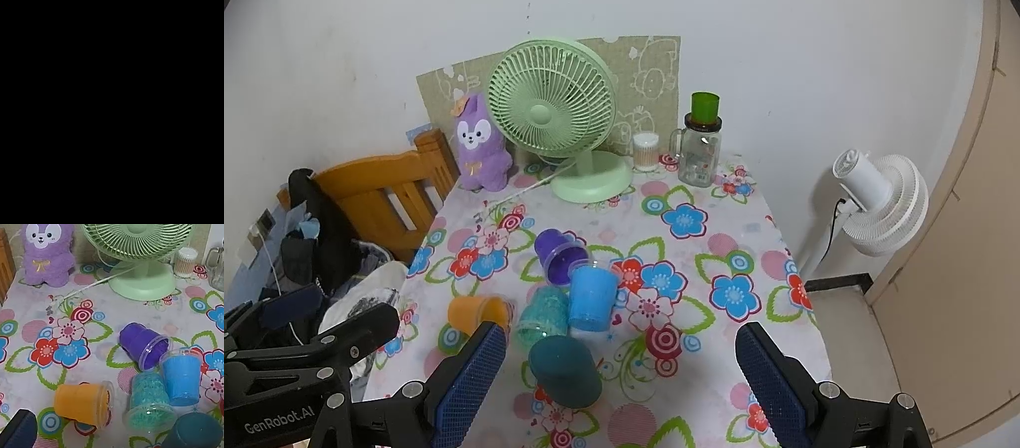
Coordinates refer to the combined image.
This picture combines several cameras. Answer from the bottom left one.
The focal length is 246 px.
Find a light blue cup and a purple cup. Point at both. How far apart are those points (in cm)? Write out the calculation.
Light blue cup: at (182, 378), depth ≈ 38.9 cm
Purple cup: at (143, 343), depth ≈ 42.4 cm
Difference in the image plane ≈ 8.3 cm
Depth difference = 42.4 - 38.9 = 3.5 cm
Total distance = √(difference in the image plane² + depth difference²) = √(8.3² + 3.5²) = 9.0 cm
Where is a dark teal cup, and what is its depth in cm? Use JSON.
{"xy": [191, 440], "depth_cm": 27.1}
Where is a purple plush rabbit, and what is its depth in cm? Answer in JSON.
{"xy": [48, 248], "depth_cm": 52.8}
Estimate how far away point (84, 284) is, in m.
0.617
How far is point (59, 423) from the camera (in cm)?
38.3
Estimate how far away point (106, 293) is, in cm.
59.7
